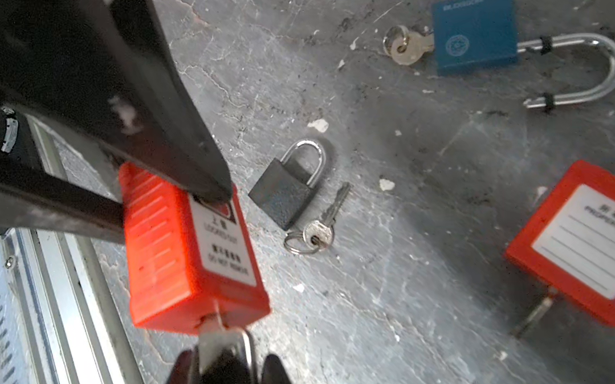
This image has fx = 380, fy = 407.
nearer the camera? the surface at column 549, row 310 or the surface at column 70, row 204
Reply in plain English.
Answer:
The surface at column 70, row 204 is the nearer one.
Estimate depth: the surface at column 461, row 129. In mm, please. Reply in plain English.
Answer:
212mm.
which of the surface at column 272, row 380 and the surface at column 224, row 66 does the camera see from farther away
Reply in plain English.
Answer:
The surface at column 224, row 66 lies farther out.
Looking at this photo, what's the depth of the surface at column 278, row 303 (mm)? Reply in plain English.
Answer:
Maybe 229mm.
How far is the surface at column 326, row 4 from where the picture was taken (mm)? Reply in plain English.
Answer:
The camera is 252mm from the surface at column 326, row 4.
Estimate the real-world distance between the surface at column 461, row 129 and the surface at column 224, row 66. In mm, please. Reply in plain English.
Answer:
Roughly 161mm in a straight line.
How far do you reckon the surface at column 326, row 4 is from the surface at column 278, row 303 (mm)? Reply in plain English.
Answer:
~180mm
